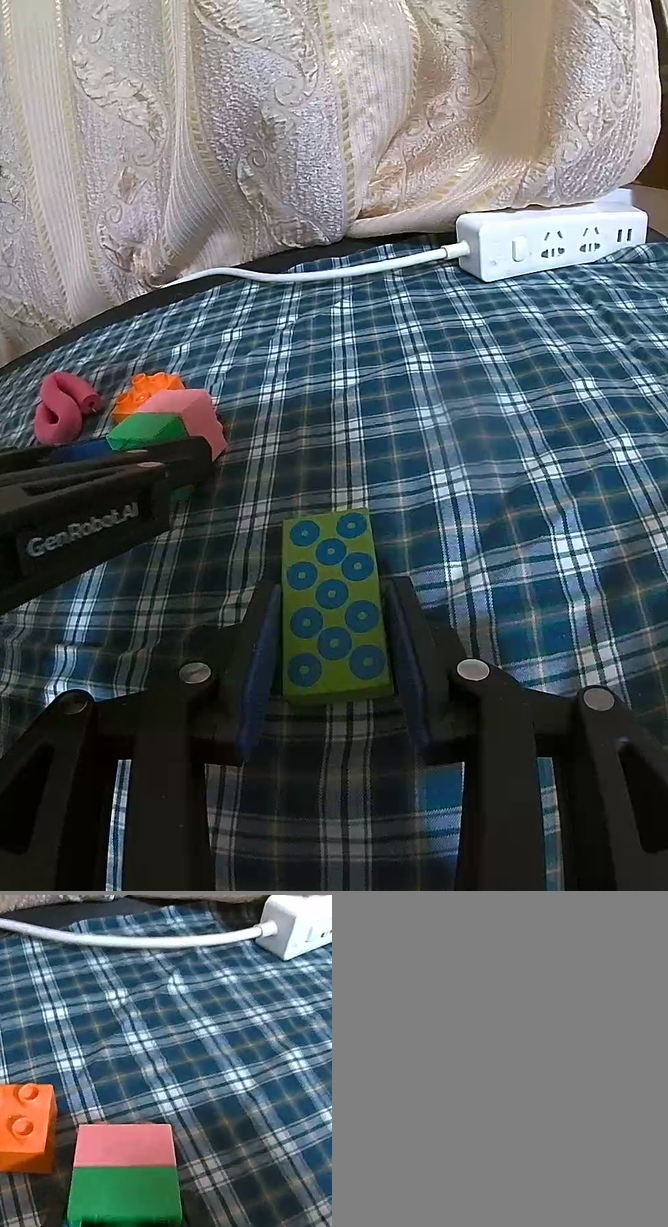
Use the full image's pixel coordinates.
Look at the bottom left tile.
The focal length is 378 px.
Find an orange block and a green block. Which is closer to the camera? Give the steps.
Orange block: pixel (11, 1135), depth ≈ 13.5 cm
Green block: pixel (123, 1217), depth ≈ 9.7 cm
Depths: 9.7 < 13.5
Closer to the camera: green block
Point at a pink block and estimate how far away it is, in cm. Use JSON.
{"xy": [125, 1144], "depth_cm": 11.9}
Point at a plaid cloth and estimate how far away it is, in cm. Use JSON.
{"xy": [275, 1078], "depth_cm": 17.8}
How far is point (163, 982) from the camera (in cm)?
22.0
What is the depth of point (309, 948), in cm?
25.8
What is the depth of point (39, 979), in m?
0.22
